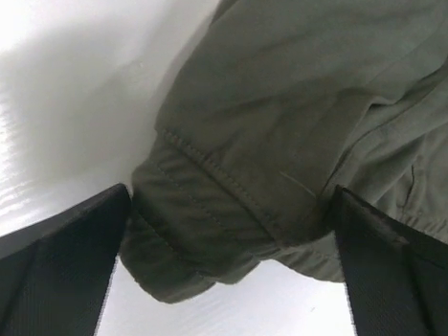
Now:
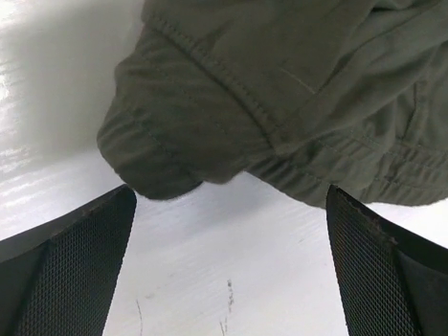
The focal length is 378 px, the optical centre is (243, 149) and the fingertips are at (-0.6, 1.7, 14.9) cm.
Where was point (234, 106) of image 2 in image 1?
[244, 215]
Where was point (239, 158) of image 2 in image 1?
[250, 261]
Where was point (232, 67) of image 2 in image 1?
[240, 179]
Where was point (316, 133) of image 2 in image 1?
[320, 233]
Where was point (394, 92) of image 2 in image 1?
[391, 180]
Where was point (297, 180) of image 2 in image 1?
[305, 258]
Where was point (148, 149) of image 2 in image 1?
[166, 259]
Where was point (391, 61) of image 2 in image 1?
[387, 149]
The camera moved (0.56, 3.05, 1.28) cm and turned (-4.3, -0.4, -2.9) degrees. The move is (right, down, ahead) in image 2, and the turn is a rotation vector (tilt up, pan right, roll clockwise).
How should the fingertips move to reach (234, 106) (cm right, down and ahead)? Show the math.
In image 1: (244, 215)
Lens distortion: small
Without the rotation = (244, 215) rotated by (4.3, 0.4, 2.9) degrees = (244, 186)
Disparity in y = 186 - 106 = 80 px
Pixels from centre = 186 - 149 = 37 px
Depth = (focal length * move down - pixels from centre * move ahead) / disparity = (378 * 3.05 - 37 * 1.28) / 80 = (1152.9 - 47.36) / 80 = 1105.54 / 80 = 13.8 cm
Right of the camera = (x - centre x) * depth / focal length = (234 - 243) * 13.8 / 378 = -0.3 cm
Down from the camera = (y - centre y) * depth / focal length = (106 - 149) * 13.8 / 378 = -1.6 cm
Offset = (right, down, depth) - fingertips = (-0.3, -1.6, 13.8) - (-0.6, 1.7, 14.9) = (0.3, -3.3, -1.1) cm
Between the fingers? no
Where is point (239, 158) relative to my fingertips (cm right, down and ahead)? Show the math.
In image 1: (250, 261)
Lens distortion: small
Without the rotation = (250, 261) rotated by (4.3, 0.4, 2.9) degrees = (248, 231)
Disparity in y = 231 - 158 = 73 px
Pixels from centre = 231 - 149 = 82 px
Depth = (focal length * move down - pixels from centre * move ahead) / disparity = (378 * 3.05 - 82 * 1.28) / 73 = (1152.9 - 104.96) / 73 = 1047.94 / 73 = 14.4 cm
Right of the camera = (x - centre x) * depth / focal length = (239 - 243) * 14.4 / 378 = -0.2 cm
Down from the camera = (y - centre y) * depth / focal length = (158 - 149) * 14.4 / 378 = 0.3 cm
Offset = (right, down, depth) - fingertips = (-0.2, 0.3, 14.4) - (-0.6, 1.7, 14.9) = (0.4, -1.4, -0.5) cm
Between the fingers? maybe
